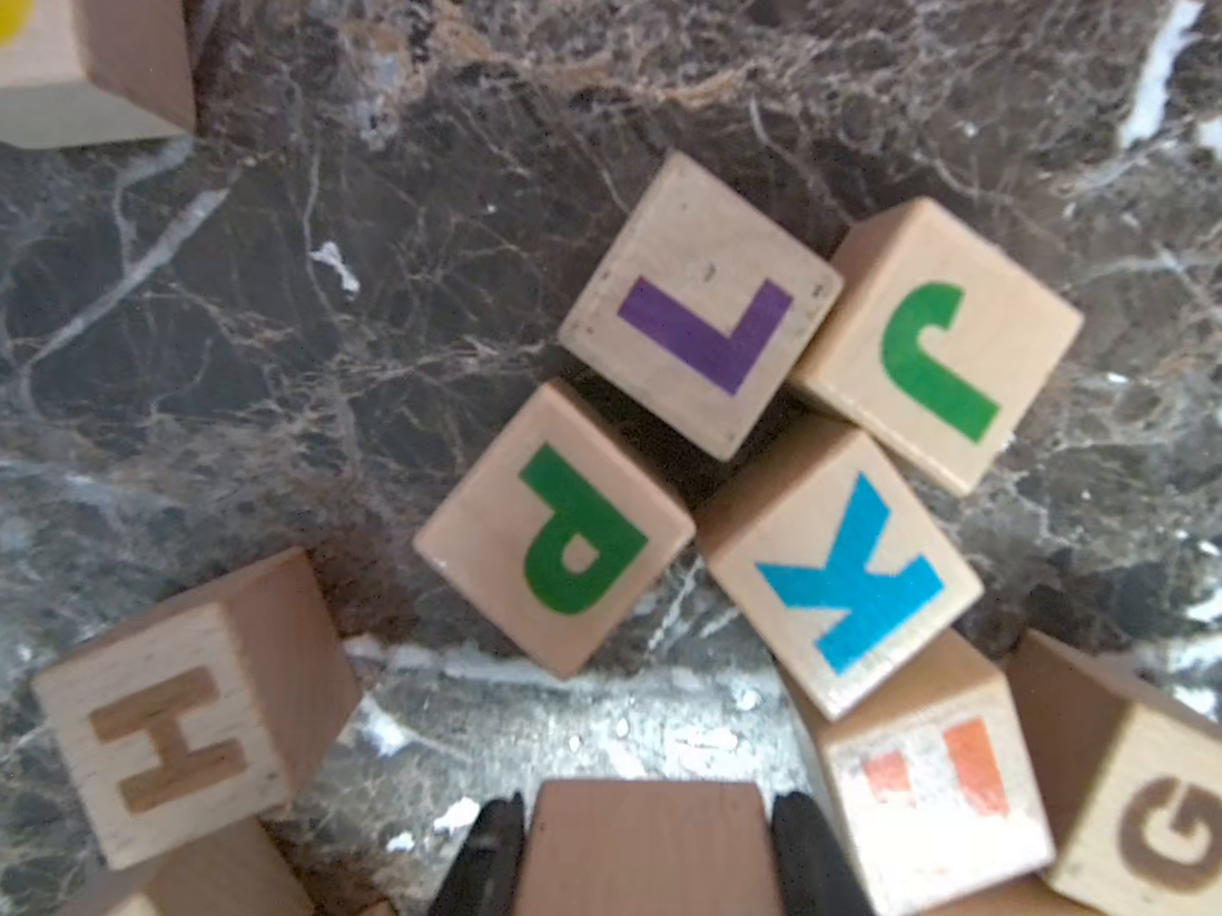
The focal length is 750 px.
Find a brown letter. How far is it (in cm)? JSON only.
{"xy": [147, 711], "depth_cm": 10.6}
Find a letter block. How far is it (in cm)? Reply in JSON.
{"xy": [20, 25], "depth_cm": 10.0}
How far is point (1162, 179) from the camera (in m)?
0.13
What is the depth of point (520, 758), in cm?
13.8
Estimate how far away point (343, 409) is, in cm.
13.3
